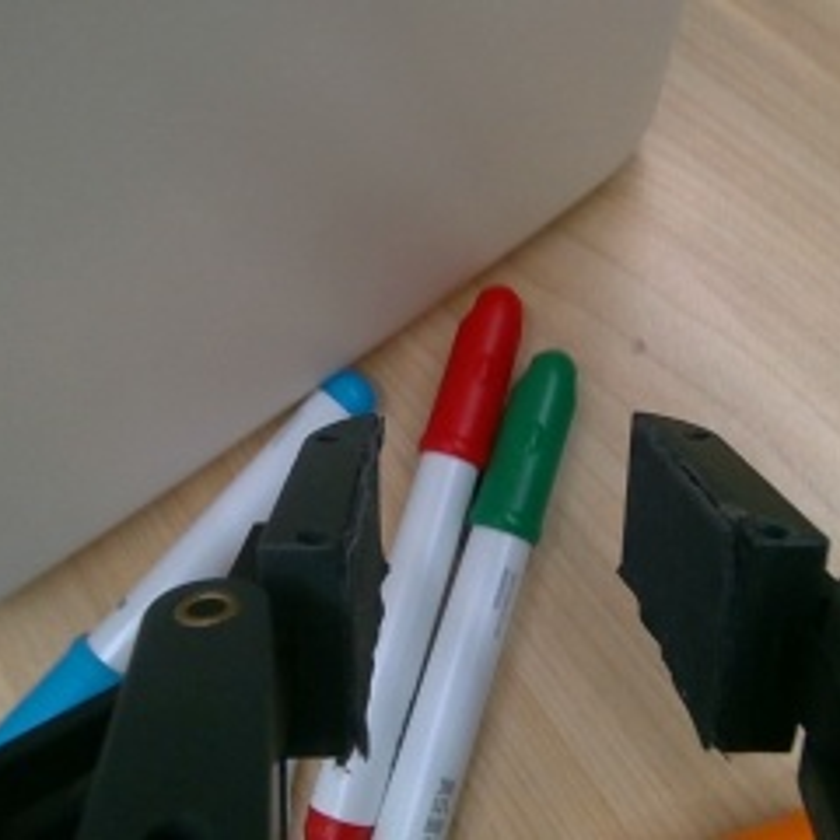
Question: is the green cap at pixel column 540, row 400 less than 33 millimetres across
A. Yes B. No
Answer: A.

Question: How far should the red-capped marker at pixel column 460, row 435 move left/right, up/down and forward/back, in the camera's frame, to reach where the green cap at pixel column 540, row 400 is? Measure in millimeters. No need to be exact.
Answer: Right: 19 millimetres, up: 8 millimetres, forward: 0 millimetres.

